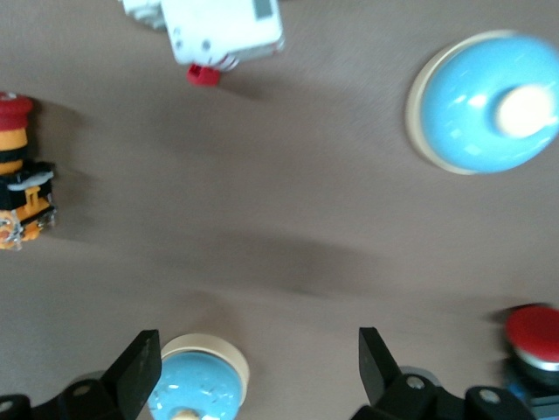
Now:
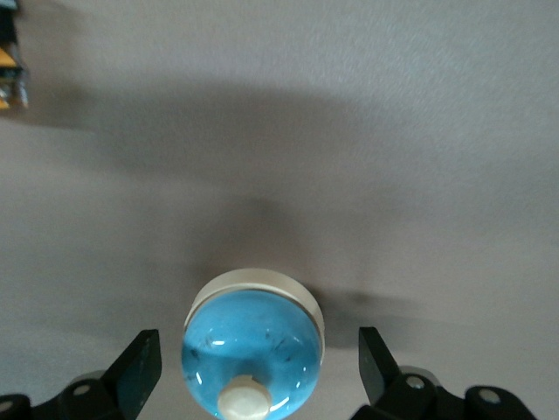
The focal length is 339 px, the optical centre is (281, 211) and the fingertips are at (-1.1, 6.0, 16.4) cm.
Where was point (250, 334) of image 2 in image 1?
[192, 383]
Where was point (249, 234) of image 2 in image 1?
[200, 313]
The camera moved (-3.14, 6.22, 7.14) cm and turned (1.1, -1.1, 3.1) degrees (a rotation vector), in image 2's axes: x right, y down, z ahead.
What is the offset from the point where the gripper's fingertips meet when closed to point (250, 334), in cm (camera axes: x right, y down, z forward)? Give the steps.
In image 1: (192, 383)
Lens distortion: small
With the camera's turn undone = (192, 383) rotated by (-1.1, 1.1, -3.1) degrees = (208, 395)
Parallax in y = 395 - 334 = 61 px
Pixels from centre = 395 - 211 = 184 px
Depth = (focal length × move down - pixels from centre × move ahead) / parallax = (339 × 6.22 - 184 × 7.14) / 61 = (2108.58 - 1313.76) / 61 = 794.82 / 61 = 13.0 cm
Right of the camera = (x - centre x) × depth / focal length = (250 - 281) × 13.0 / 339 = -1.2 cm
Down from the camera = (y - centre y) × depth / focal length = (334 - 211) × 13.0 / 339 = 4.7 cm
Offset = (right, down, depth) - fingertips = (-1.2, 4.7, 13.0) - (-1.1, 6.0, 16.4) = (-0.1, -1.3, -3.4) cm
Between the fingers? maybe
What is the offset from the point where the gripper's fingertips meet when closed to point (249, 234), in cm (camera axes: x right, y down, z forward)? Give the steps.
In image 1: (200, 313)
Lens distortion: small
With the camera's turn undone = (200, 313) rotated by (-1.1, 1.1, -3.1) degrees = (212, 324)
Parallax in y = 324 - 234 = 90 px
Pixels from centre = 324 - 211 = 113 px
Depth = (focal length × move down - pixels from centre × move ahead) / parallax = (339 × 6.22 - 113 × 7.14) / 90 = (2108.58 - 806.82) / 90 = 1301.76 / 90 = 14.5 cm
Right of the camera = (x - centre x) × depth / focal length = (249 - 281) × 14.5 / 339 = -1.4 cm
Down from the camera = (y - centre y) × depth / focal length = (234 - 211) × 14.5 / 339 = 1.0 cm
Offset = (right, down, depth) - fingertips = (-1.4, 1.0, 14.5) - (-1.1, 6.0, 16.4) = (-0.3, -5.0, -1.9) cm
Between the fingers? no
